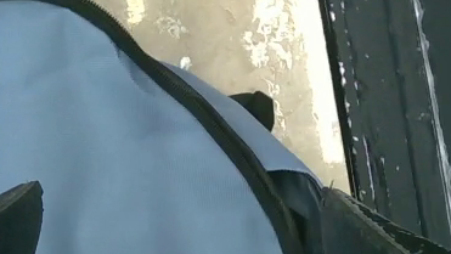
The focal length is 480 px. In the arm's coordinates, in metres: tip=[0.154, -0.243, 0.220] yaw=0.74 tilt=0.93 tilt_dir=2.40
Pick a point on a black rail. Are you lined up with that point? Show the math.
Black rail: at (404, 5)
Spot straight below the gripper: (209, 181)
Offset right in the image: about 0.134 m
Offset up in the image: about 0.125 m
Image right, in the arm's axes = (cos(yaw), sin(yaw)) = (cos(0.74), sin(0.74)) = (0.738, 0.674)
Image up, in the arm's axes = (-sin(yaw), cos(yaw)) = (-0.674, 0.738)
Move = offset right * image right + offset up * image up = 0.134 * (0.738, 0.674) + 0.125 * (-0.674, 0.738) = (0.015, 0.183) m
Target = tip + move = (0.154, -0.243) + (0.015, 0.183) = (0.169, -0.060) m
Length of the move = sqrt(0.015^2 + 0.183^2) = 0.184 m
Lined up (within 0.02 m)? 0.184 >= 0.02, so no
